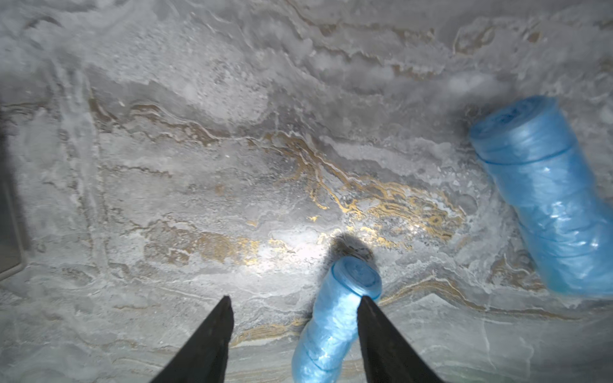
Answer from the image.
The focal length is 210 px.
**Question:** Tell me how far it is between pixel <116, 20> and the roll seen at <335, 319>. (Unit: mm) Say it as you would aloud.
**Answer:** Two hundred sixty-nine millimetres

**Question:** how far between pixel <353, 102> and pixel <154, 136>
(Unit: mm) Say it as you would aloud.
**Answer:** One hundred sixty-seven millimetres

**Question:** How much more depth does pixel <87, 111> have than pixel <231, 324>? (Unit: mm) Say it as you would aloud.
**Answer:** Ninety-seven millimetres

